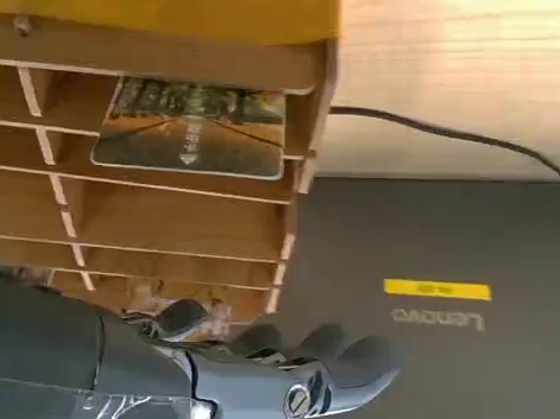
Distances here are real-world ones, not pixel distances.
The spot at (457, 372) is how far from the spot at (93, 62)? 279 mm
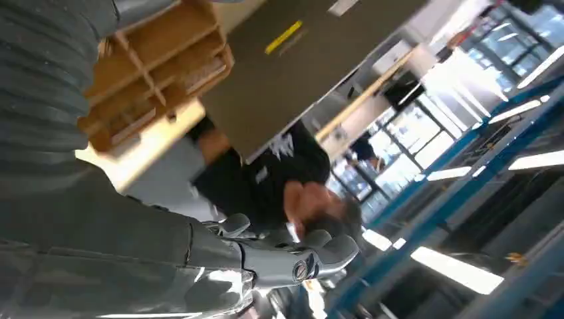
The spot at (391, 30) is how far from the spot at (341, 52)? 68 mm
